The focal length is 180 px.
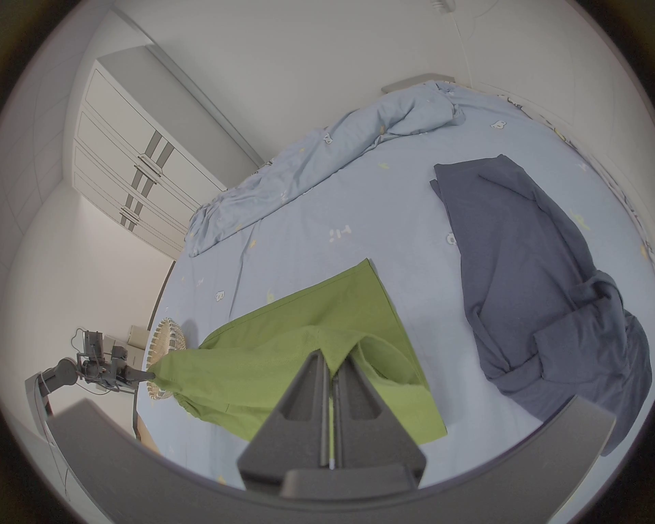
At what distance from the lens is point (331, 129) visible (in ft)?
1.735

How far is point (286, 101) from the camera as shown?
1016 mm

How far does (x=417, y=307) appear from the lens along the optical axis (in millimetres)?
222

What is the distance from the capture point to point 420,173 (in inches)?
13.35

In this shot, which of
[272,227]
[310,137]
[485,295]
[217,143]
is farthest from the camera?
[217,143]

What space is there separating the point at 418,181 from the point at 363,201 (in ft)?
0.421

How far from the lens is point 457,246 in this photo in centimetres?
23.1

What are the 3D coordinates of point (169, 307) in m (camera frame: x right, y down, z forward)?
(-0.834, 0.236, 0.723)

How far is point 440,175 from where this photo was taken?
29.8 cm

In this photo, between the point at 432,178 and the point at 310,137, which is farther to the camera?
the point at 310,137

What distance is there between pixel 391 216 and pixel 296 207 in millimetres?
293

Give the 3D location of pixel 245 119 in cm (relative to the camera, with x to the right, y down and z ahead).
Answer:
(-65.7, -115.7, 110.2)

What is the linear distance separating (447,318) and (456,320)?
12mm

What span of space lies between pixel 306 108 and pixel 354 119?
938 mm

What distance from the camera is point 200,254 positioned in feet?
2.567

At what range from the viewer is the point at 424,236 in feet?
0.878

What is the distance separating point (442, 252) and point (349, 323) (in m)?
0.177

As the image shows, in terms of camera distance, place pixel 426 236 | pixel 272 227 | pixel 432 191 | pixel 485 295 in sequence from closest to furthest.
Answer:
1. pixel 485 295
2. pixel 426 236
3. pixel 432 191
4. pixel 272 227

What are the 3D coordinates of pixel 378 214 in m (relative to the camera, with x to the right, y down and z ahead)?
(0.104, -0.096, 0.339)

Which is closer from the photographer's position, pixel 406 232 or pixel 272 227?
pixel 406 232

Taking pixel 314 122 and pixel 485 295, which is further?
pixel 314 122

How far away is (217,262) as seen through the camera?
614 millimetres

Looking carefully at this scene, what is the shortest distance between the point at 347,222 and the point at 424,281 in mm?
203
